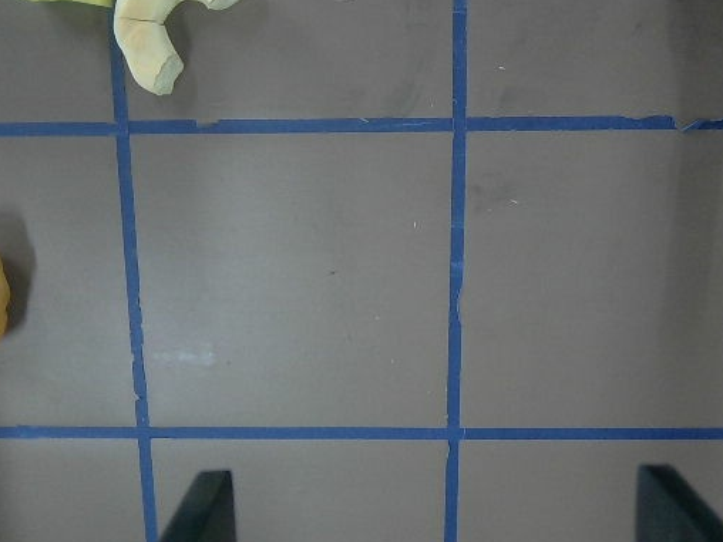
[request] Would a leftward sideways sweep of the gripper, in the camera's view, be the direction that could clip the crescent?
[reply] yes
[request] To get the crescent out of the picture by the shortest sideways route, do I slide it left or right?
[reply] left
